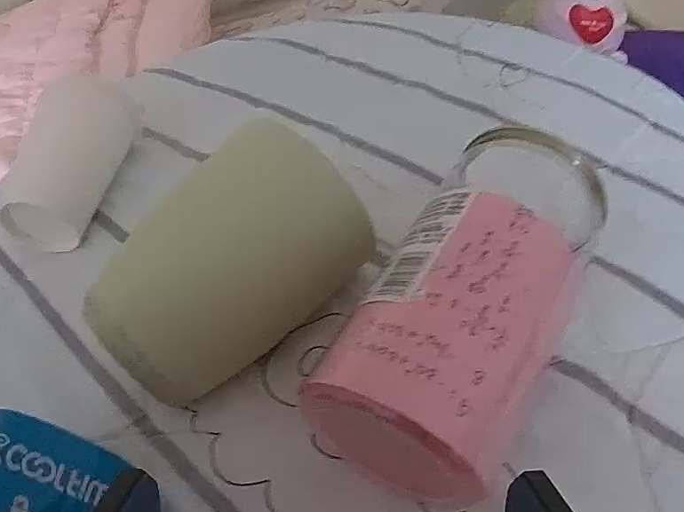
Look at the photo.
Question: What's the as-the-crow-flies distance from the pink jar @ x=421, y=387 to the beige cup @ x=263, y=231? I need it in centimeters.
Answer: Approx. 8.6 cm

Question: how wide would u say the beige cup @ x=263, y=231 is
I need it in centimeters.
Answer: Approx. 7.2 cm

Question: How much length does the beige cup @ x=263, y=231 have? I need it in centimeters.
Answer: Approx. 10.4 cm

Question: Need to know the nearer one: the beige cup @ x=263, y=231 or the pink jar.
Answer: The pink jar

